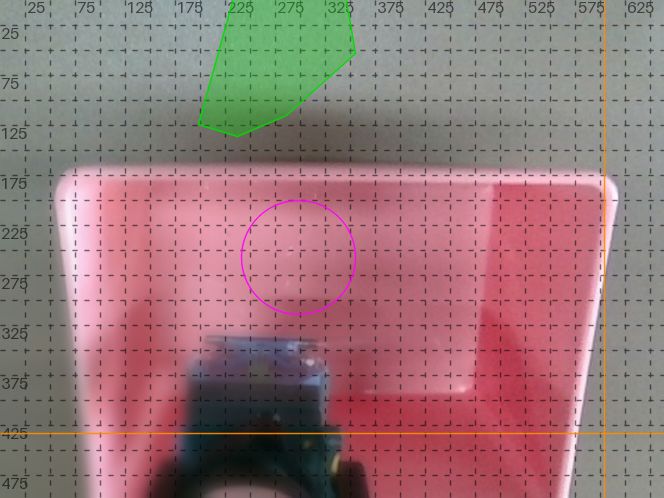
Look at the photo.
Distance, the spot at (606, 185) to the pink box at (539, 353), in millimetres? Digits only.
62
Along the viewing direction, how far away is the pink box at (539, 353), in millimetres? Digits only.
199
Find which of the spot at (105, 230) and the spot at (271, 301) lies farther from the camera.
spot at (271, 301)
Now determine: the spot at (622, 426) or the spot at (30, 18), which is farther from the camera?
spot at (622, 426)
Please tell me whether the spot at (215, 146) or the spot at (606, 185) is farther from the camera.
spot at (215, 146)
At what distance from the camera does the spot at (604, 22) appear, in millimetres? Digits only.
220
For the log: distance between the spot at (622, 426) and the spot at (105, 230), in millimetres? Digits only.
226
